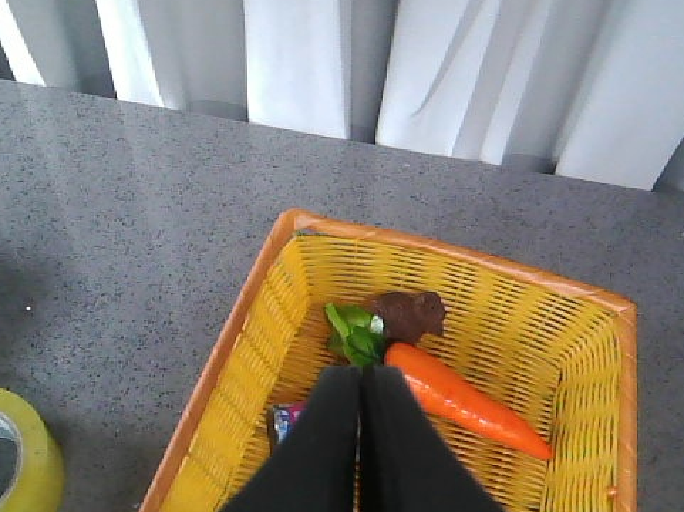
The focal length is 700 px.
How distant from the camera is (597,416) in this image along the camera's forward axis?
492mm

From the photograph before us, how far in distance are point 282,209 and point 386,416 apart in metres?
0.557

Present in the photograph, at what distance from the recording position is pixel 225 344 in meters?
0.478

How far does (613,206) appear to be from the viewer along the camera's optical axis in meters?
0.674

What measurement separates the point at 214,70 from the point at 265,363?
13.29 inches

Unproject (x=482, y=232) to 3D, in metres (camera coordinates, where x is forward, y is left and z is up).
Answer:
(0.643, -0.130, 0.022)

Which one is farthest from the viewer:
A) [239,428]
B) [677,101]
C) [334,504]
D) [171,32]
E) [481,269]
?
[171,32]

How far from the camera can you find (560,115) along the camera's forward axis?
664mm

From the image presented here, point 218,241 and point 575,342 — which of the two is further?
point 218,241

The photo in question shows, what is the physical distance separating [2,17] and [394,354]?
19.24 inches

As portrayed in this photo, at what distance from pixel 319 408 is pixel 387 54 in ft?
1.898

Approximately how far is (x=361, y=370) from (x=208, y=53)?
63.8 cm

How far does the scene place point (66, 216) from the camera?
624 mm

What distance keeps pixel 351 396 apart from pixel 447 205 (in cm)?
57.3

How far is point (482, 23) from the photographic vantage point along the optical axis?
552 mm

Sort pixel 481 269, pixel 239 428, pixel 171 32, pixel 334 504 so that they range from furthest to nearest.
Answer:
pixel 171 32 → pixel 481 269 → pixel 239 428 → pixel 334 504

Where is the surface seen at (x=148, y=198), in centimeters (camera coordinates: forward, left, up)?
(64.1, 17.5, 5.2)

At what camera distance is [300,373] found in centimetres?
53.6

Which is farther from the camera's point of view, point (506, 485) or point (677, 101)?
point (677, 101)

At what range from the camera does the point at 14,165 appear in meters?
0.653

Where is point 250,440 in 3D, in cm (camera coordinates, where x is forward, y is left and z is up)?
(50.3, 6.5, -13.1)

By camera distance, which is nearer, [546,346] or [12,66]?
[546,346]

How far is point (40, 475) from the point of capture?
455 millimetres
